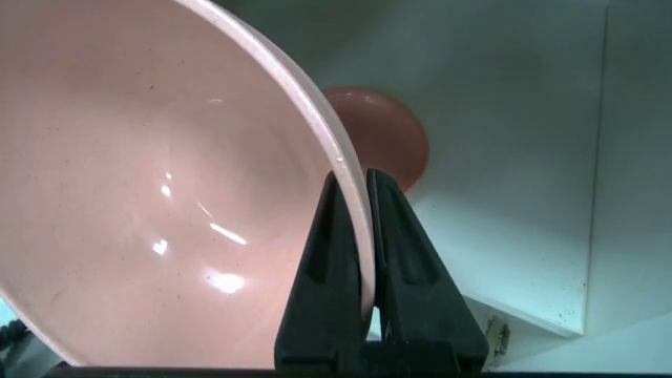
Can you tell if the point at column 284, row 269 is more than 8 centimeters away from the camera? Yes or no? Yes
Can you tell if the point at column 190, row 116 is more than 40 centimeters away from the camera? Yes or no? No
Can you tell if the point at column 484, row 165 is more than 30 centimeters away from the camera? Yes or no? Yes
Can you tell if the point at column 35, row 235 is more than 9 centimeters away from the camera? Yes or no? Yes
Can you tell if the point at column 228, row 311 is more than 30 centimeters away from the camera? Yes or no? No
